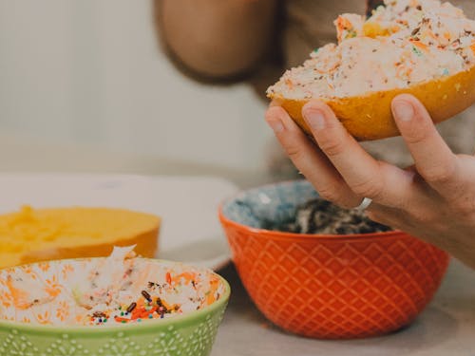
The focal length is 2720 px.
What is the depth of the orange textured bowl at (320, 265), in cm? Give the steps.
Edge pixels: (219, 210), (421, 313)
True span ~ 12.0 cm
Span in pixels = sqrt((421 - 219)**2 + (313 - 210)**2) = 227 px
Distance from the camera = focal length * true span / span in pixels = 2720 * 12.0 / 227 = 143.8 cm
